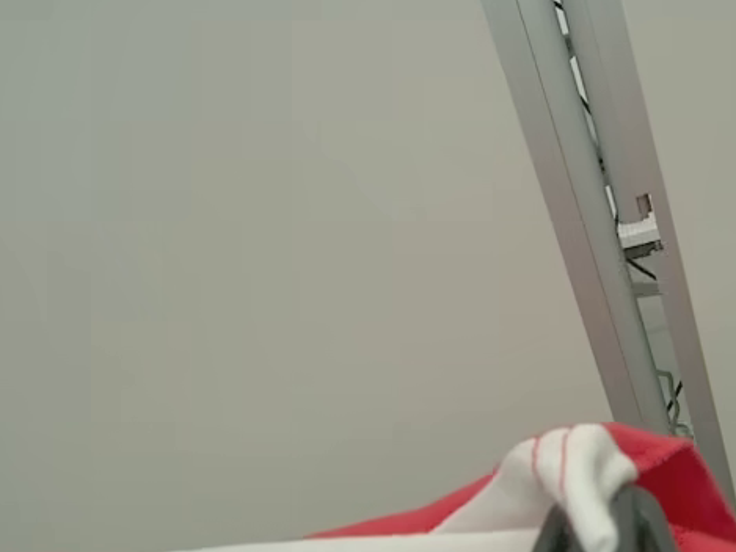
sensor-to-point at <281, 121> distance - 49.8 cm
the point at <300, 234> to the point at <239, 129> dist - 6.9 cm
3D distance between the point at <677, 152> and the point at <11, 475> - 55.9 cm
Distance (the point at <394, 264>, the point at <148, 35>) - 18.8 cm
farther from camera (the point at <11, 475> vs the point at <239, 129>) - The point at <11, 475>
